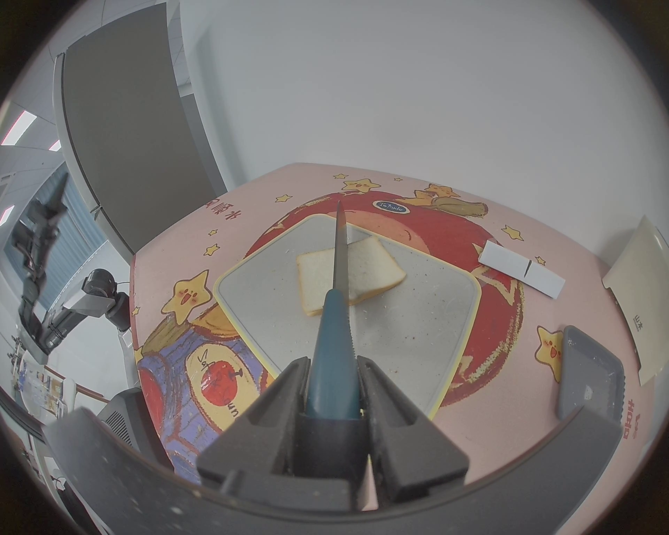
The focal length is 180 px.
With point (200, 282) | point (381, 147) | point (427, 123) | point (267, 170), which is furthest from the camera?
point (267, 170)

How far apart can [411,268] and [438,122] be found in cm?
33.4

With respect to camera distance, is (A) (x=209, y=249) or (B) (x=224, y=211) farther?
(B) (x=224, y=211)

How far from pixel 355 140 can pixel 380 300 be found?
1.458 ft

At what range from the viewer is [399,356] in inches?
5.09

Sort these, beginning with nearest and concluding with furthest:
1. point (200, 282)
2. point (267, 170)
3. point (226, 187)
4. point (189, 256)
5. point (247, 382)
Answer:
point (247, 382), point (200, 282), point (189, 256), point (267, 170), point (226, 187)

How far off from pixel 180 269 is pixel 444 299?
366 millimetres

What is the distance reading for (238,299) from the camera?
0.608 ft

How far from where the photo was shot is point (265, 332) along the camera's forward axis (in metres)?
0.156

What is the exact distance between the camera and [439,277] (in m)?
0.177

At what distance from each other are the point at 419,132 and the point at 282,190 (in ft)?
1.104

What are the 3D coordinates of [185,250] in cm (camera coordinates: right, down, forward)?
(-27.5, -3.1, 27.5)

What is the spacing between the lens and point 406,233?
0.788 feet

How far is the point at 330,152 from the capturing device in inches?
19.05

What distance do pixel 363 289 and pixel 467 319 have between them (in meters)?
0.102

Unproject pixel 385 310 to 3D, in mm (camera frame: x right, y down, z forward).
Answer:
(47, 39, 160)

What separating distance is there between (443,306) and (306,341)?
0.424ft

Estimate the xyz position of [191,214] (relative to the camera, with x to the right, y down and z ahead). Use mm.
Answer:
(-384, -142, 397)

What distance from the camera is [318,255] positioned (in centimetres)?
20.0

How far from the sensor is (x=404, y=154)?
0.366m

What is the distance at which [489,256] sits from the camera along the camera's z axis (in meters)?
0.174

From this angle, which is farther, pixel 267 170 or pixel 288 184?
pixel 267 170
